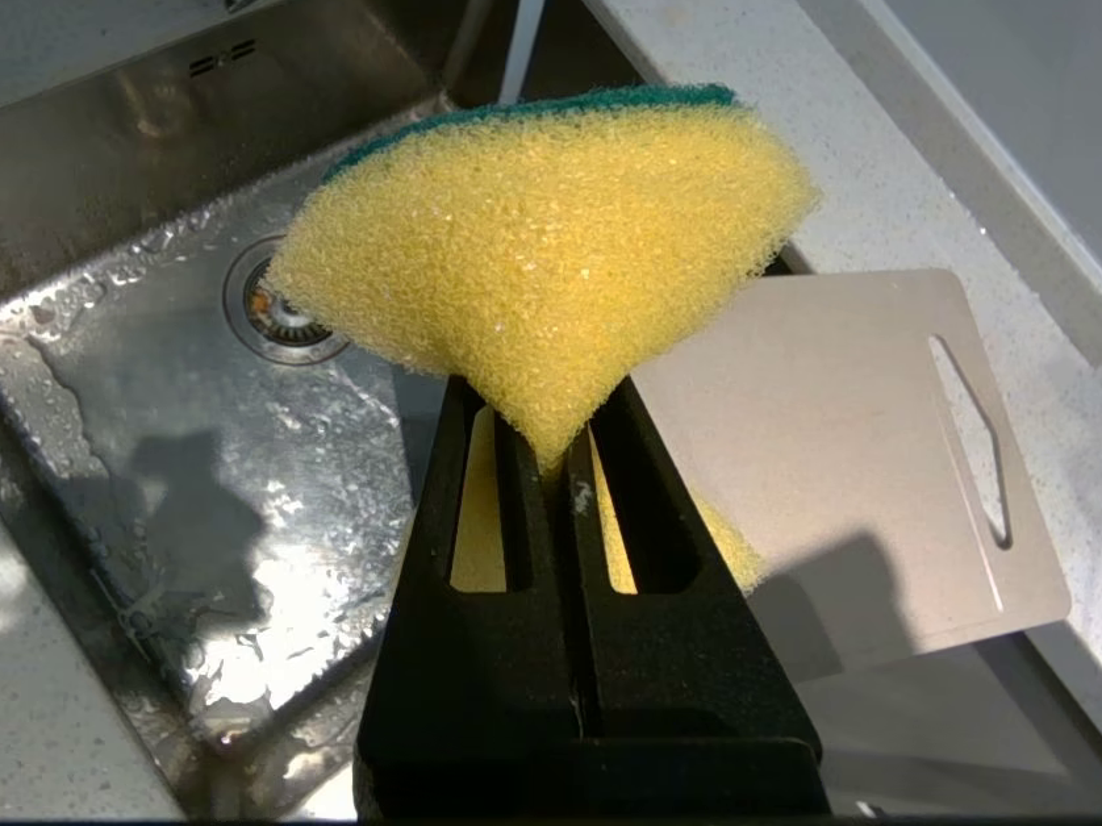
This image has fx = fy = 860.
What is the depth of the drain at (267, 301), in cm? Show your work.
Real span ≈ 10.5 cm
Opposite edges: (238, 256), (307, 363)
Span in pixels = √((307 − 238)² + (363 − 256)²) = 127 px
Depth = focal length × real span / span in pixels = 860 × 10.5 / 127 = 71.1 cm
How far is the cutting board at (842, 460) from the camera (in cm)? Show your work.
Real span ≈ 23.6 cm
Opposite edges: (779, 277), (910, 654)
Span in pixels = √((910 − 779)² + (654 − 277)²) = 399 px
Depth = focal length × real span / span in pixels = 860 × 23.6 / 399 = 50.9 cm
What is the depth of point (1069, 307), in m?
0.578
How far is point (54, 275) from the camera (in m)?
0.642
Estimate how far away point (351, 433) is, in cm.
66.1
